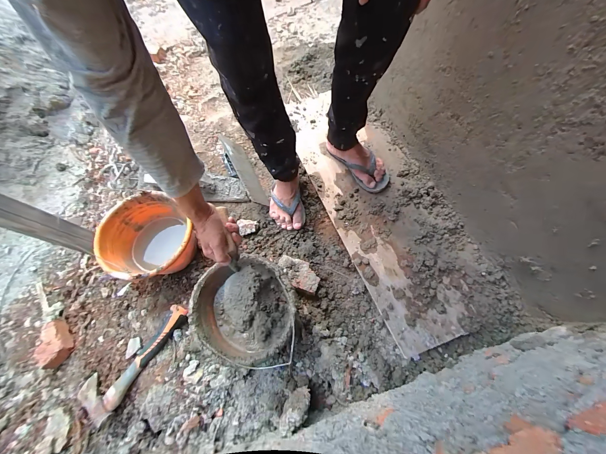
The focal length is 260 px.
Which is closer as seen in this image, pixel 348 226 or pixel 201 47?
pixel 348 226

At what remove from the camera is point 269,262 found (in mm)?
611

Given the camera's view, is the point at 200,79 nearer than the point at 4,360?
No

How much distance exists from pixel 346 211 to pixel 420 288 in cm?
29.2

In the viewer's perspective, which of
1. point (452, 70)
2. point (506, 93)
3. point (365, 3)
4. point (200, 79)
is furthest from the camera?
point (200, 79)

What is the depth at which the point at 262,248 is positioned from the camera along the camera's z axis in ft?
2.610

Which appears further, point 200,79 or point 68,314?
point 200,79

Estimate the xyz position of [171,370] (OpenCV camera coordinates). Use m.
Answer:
(-0.334, 0.365, 0.654)

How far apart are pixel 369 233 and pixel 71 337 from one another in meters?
0.925

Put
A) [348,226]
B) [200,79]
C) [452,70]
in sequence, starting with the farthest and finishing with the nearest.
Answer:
[200,79] → [348,226] → [452,70]

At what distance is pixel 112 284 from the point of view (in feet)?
2.635

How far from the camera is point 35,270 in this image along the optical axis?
87.3 cm

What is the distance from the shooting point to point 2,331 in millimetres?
803

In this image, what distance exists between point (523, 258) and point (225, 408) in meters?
0.769

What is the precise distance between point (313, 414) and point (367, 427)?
22.1 cm

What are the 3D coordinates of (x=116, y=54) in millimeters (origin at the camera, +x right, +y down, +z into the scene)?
(-186, -172, 257)

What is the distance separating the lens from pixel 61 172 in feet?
3.283

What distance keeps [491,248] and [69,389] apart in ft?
3.900

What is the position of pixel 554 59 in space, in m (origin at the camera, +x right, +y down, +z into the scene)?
(0.382, -0.254, 0.392)

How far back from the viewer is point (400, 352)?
0.607 meters

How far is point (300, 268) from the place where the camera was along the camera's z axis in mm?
719

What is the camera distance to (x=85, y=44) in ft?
0.773

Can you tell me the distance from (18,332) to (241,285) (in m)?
0.838
